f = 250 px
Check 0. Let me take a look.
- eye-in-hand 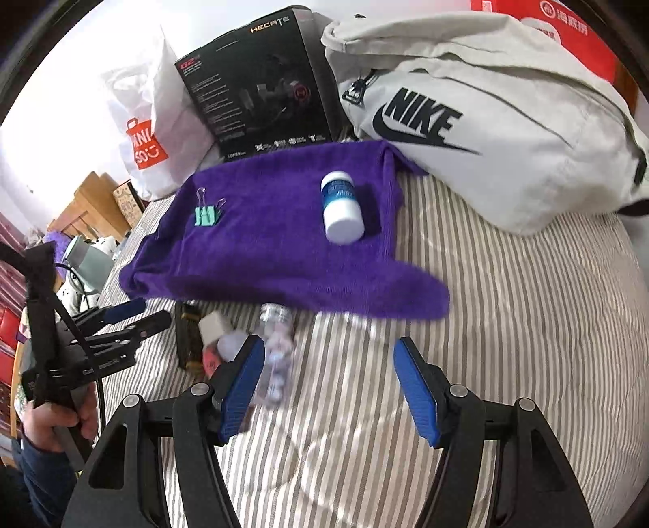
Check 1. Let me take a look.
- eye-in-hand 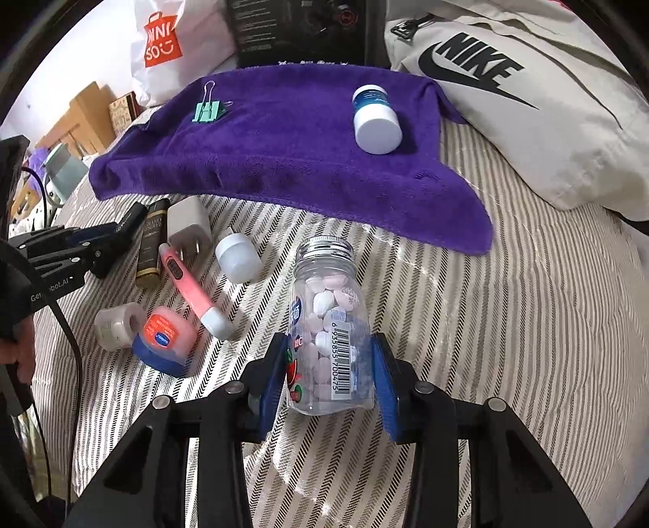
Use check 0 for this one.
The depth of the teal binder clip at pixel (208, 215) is 31 centimetres.
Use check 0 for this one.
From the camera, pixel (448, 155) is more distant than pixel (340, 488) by 7 centimetres.
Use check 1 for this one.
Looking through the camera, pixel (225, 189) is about 17 centimetres away.
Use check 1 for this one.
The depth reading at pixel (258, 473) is 9 centimetres.
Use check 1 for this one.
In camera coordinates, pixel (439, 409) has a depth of 6 centimetres.
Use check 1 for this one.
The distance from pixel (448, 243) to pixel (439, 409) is 11 centimetres.
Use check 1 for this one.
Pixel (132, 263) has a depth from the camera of 16 centimetres.
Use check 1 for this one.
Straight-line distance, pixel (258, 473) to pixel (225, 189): 19 centimetres.
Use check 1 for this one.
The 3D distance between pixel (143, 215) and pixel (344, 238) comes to 18 centimetres.
